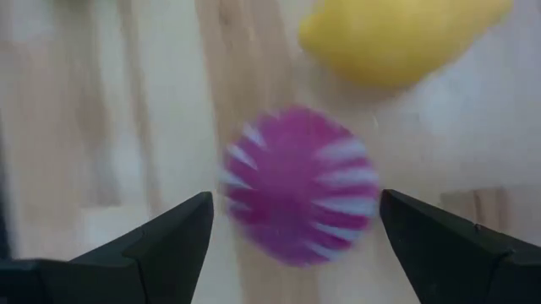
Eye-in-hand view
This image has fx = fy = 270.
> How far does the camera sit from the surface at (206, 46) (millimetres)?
It's 132 millimetres away.
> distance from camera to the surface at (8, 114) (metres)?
Estimated at 0.164 metres.
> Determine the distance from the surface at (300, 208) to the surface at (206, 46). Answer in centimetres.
Looks like 9.0 centimetres.
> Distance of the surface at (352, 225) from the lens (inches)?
Depth: 3.6 inches.
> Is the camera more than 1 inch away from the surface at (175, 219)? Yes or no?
Yes
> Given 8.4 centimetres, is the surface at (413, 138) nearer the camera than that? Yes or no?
No
